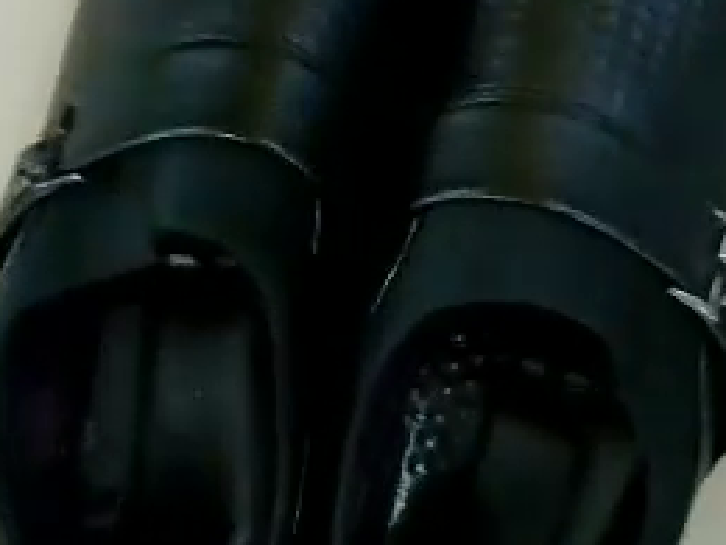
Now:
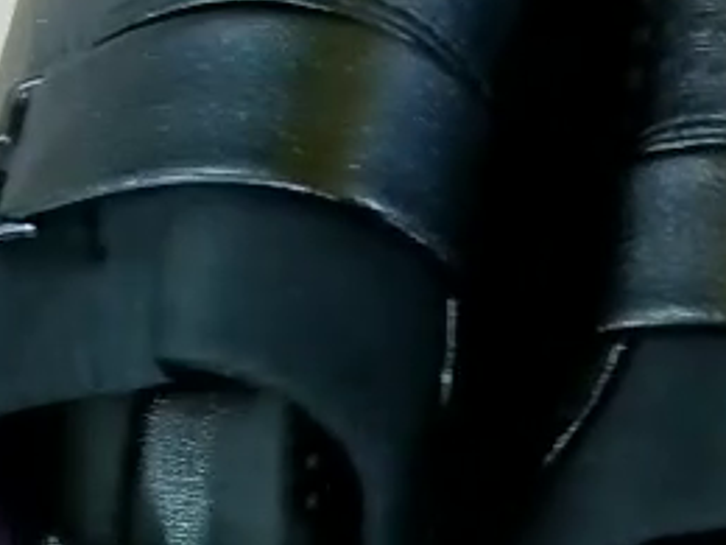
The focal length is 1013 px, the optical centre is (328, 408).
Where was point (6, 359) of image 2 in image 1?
[55, 259]
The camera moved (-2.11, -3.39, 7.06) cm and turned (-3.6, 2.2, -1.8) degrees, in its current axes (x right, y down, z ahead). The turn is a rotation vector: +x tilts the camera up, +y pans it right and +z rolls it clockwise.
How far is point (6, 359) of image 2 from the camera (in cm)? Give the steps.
Same point in image 1: (55, 259)
Lens distortion: too large to triangulate
Depth: about 10.0 cm
